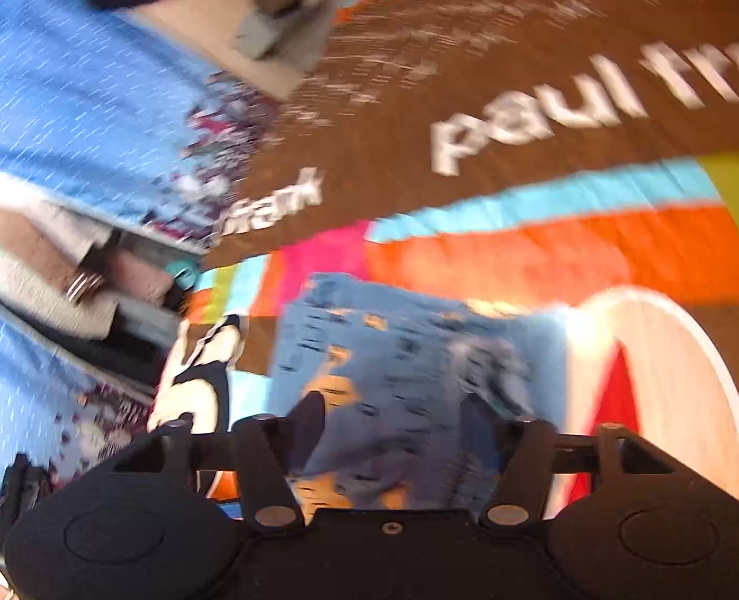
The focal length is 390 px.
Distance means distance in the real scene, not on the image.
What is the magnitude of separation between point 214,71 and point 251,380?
3.717ft

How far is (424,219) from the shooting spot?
0.971ft

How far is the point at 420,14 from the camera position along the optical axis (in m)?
0.52

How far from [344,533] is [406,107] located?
42.2 cm

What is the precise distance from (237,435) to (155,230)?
38.57 inches

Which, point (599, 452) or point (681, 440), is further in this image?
point (681, 440)

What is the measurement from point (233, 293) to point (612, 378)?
445 millimetres

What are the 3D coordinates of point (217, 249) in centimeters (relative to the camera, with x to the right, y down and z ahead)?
(-23.3, -7.8, 57.5)

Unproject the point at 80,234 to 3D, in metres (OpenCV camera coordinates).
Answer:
(-0.691, -0.157, 0.753)

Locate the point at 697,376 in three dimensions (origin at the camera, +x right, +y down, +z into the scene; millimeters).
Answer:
(140, 32, 125)

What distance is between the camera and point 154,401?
2.849 feet

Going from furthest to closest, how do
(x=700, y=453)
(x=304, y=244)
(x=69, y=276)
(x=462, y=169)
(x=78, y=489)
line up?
(x=69, y=276)
(x=304, y=244)
(x=462, y=169)
(x=700, y=453)
(x=78, y=489)

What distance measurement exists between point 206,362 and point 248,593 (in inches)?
17.84

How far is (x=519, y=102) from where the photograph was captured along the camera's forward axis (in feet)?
0.90

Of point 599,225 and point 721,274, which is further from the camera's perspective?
point 599,225

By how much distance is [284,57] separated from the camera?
4.266ft

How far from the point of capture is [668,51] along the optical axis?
0.595 feet

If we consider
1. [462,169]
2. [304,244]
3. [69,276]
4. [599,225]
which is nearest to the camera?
[599,225]

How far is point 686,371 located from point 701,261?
5.5 cm

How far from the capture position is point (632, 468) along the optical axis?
0.07 meters

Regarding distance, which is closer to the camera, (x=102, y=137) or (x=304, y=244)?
(x=304, y=244)

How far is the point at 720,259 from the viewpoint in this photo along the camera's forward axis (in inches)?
5.19

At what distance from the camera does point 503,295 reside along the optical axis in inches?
8.65
